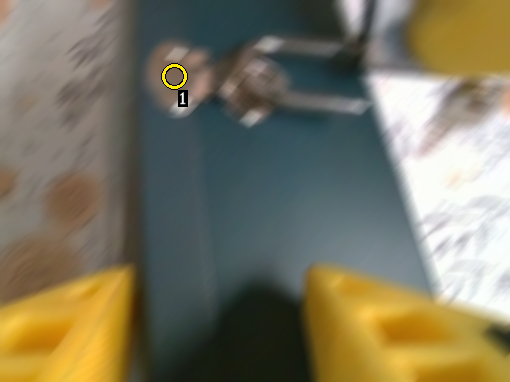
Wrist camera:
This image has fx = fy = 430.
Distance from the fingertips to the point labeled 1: 2 inches.
